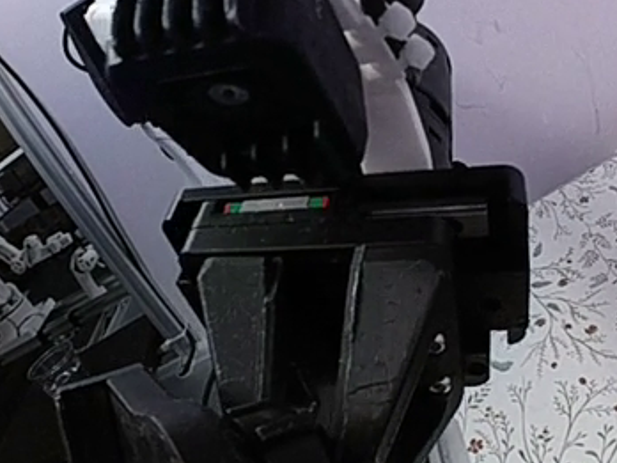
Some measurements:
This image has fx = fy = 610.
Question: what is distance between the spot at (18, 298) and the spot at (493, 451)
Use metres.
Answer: 1.176 metres

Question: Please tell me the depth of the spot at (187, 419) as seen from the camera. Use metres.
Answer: 0.097 metres

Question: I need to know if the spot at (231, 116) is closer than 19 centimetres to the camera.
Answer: yes

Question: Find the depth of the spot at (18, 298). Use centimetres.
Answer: 129.2 centimetres

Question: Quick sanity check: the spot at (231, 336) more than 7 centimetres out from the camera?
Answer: yes

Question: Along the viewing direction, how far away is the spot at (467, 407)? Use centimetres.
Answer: 51.4 centimetres

